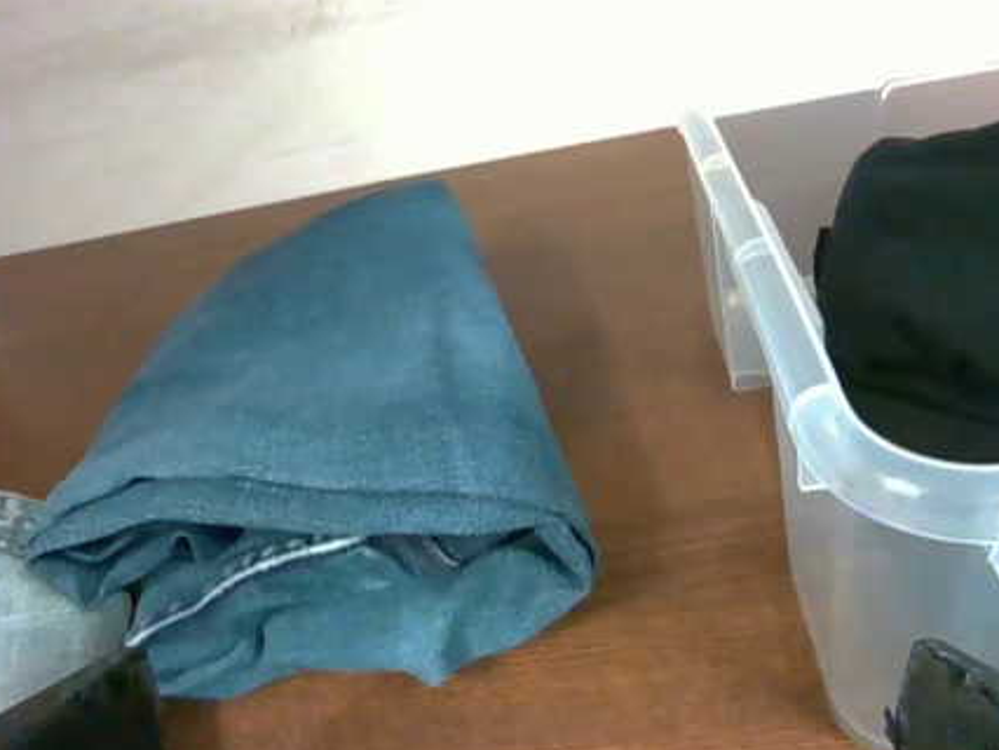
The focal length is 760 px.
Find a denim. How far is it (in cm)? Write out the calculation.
Location: (317, 493)
Edge pixels: (54, 583), (533, 385)
Size in pixels = √((533 - 54)² + (583 - 385)²) = 518 px
Physical size ≈ 18.2 cm
Distance from the camera = focal length · physical size / size in pixels = 760 · 18.2 / 518 = 26.7 cm
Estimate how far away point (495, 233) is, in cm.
50.1
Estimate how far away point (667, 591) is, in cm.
27.3
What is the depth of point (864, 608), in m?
0.176
